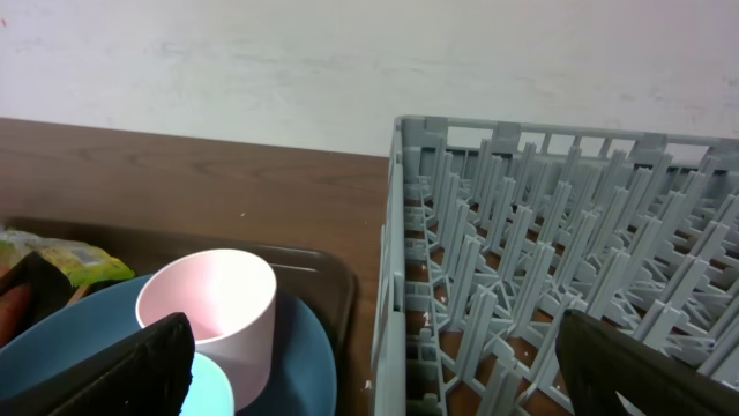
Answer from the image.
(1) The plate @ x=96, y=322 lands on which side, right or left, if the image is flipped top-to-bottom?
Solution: Left.
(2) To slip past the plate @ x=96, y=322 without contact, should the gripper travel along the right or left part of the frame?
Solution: Right.
